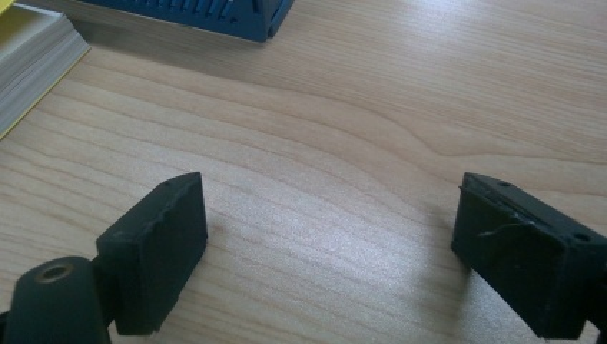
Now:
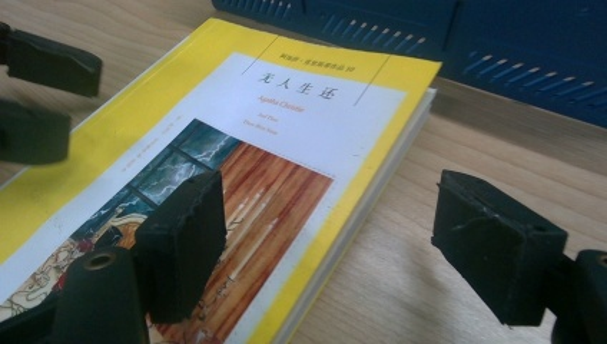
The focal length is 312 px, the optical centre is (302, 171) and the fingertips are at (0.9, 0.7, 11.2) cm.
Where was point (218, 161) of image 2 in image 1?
out of view
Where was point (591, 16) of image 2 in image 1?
out of view
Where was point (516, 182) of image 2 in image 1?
[154, 98]
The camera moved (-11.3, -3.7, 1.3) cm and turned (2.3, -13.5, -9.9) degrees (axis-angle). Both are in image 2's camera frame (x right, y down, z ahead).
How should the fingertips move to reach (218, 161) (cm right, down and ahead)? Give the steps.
Match in image 1: out of view, so can't triangulate
Depth ≈ 12.9 cm
Right of the camera = (x - centre x) * depth / focal length = (218 - 302) * 12.9 / 312 = -3.5 cm
Down from the camera = (y - centre y) * depth / focal length = (161 - 171) * 12.9 / 312 = -0.4 cm
From the fingertips = (right, down, depth) - fingertips = (-3.5, -0.4, 12.9) - (0.9, 0.7, 11.2) = (-4.4, -1.1, 1.7) cm
Between the fingers? no
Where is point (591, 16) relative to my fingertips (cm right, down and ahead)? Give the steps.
Match in image 1: out of view, so can't triangulate
Depth ≈ 10.9 cm
Right of the camera = (x - centre x) * depth / focal length = (591 - 302) * 10.9 / 312 = 10.1 cm
Down from the camera = (y - centre y) * depth / focal length = (16 - 171) * 10.9 / 312 = -5.4 cm
From the fingertips = (right, down, depth) - fingertips = (10.1, -5.4, 10.9) - (0.9, 0.7, 11.2) = (9.2, -6.1, -0.3) cm
Between the fingers? no
